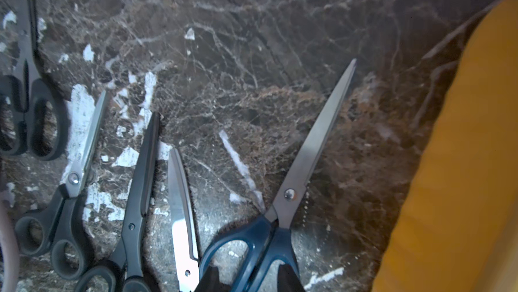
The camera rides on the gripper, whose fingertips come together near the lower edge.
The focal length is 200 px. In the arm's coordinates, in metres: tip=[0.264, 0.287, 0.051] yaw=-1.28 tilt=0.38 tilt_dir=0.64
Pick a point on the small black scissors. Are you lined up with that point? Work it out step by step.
Small black scissors: at (60, 221)
Where the gripper would land: (252, 247)
Offset right in the picture ~ -0.142 m
Offset up in the picture ~ 0.007 m
Picture right, in the arm's axes = (cos(yaw), sin(yaw)) = (cos(-1.28), sin(-1.28)) = (0.287, -0.958)
Picture up, in the arm's axes = (-sin(yaw), cos(yaw)) = (0.958, 0.287)
Move = offset right * picture right + offset up * picture up = -0.142 * (0.287, -0.958) + 0.007 * (0.958, 0.287) = (-0.034, 0.138) m
Target = tip + move = (0.264, 0.287) + (-0.034, 0.138) = (0.230, 0.425) m
Distance to move = sqrt((-0.034)**2 + 0.138**2) = 0.142 m
Lined up (within 0.02 m)? 0.142 >= 0.02, so no
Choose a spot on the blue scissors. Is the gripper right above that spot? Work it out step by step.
Blue scissors: at (267, 241)
Where the gripper would land: (252, 247)
Offset right in the picture ~ 0.009 m
Offset up in the picture ~ 0.002 m
Picture right, in the arm's axes = (cos(yaw), sin(yaw)) = (cos(-1.28), sin(-1.28)) = (0.287, -0.958)
Picture up, in the arm's axes = (-sin(yaw), cos(yaw)) = (0.958, 0.287)
Move = offset right * picture right + offset up * picture up = 0.009 * (0.287, -0.958) + 0.002 * (0.958, 0.287) = (0.004, -0.008) m
Target = tip + move = (0.264, 0.287) + (0.004, -0.008) = (0.268, 0.279) m
Distance to move = sqrt(0.004**2 + (-0.008)**2) = 0.009 m
Lined up (within 0.02 m)? 0.009 < 0.02, so yes
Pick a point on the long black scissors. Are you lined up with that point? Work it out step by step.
Long black scissors: at (27, 89)
Where the gripper would land: (252, 247)
Offset right in the picture ~ -0.160 m
Offset up in the picture ~ 0.095 m
Picture right, in the arm's axes = (cos(yaw), sin(yaw)) = (cos(-1.28), sin(-1.28)) = (0.287, -0.958)
Picture up, in the arm's axes = (-sin(yaw), cos(yaw)) = (0.958, 0.287)
Move = offset right * picture right + offset up * picture up = -0.160 * (0.287, -0.958) + 0.095 * (0.958, 0.287) = (0.045, 0.181) m
Target = tip + move = (0.264, 0.287) + (0.045, 0.181) = (0.309, 0.468) m
Distance to move = sqrt(0.045**2 + 0.181**2) = 0.187 m
Lined up (within 0.02 m)? 0.187 >= 0.02, so no
